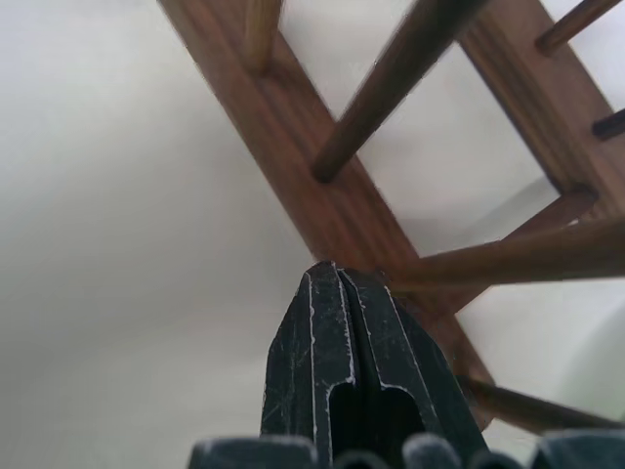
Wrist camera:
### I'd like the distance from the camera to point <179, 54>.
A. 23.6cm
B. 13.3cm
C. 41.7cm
B

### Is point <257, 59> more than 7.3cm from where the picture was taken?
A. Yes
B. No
A

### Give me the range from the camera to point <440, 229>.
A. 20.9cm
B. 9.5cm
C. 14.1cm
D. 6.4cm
C

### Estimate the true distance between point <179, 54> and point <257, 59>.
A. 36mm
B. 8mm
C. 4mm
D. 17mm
A

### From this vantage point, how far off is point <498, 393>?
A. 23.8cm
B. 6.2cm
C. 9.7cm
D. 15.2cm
C

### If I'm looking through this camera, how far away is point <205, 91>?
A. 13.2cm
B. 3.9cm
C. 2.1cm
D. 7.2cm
A

